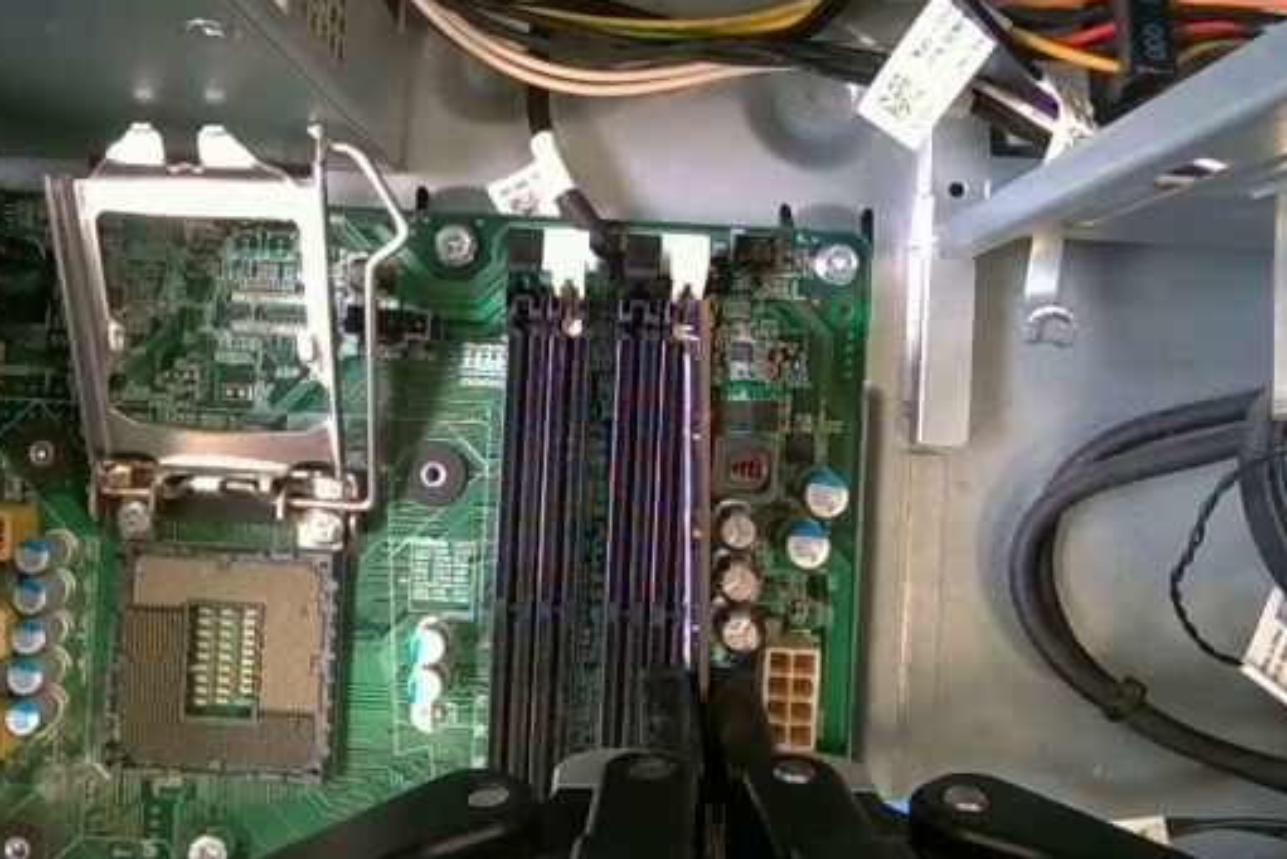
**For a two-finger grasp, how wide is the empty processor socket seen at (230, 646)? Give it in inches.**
1.6 in.

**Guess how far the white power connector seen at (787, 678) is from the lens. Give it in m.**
0.178 m.

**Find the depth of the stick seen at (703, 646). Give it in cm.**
17.8 cm.

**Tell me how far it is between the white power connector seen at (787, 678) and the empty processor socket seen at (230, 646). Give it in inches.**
4.1 in.

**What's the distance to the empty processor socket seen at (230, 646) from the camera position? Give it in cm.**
18.7 cm.

